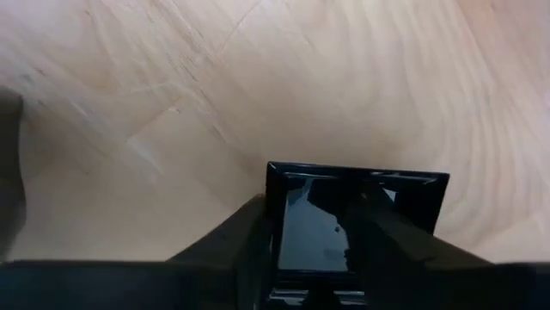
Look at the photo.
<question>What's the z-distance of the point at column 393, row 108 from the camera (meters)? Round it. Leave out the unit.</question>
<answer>0.10</answer>
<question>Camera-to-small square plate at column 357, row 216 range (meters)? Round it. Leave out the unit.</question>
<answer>0.09</answer>
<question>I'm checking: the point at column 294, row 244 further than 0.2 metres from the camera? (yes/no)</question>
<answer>No.</answer>
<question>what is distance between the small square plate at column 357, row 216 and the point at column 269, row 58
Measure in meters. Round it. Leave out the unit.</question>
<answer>0.06</answer>
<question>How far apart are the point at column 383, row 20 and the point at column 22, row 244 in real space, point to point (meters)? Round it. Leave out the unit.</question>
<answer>0.15</answer>
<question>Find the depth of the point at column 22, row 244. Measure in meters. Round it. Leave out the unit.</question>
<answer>0.10</answer>
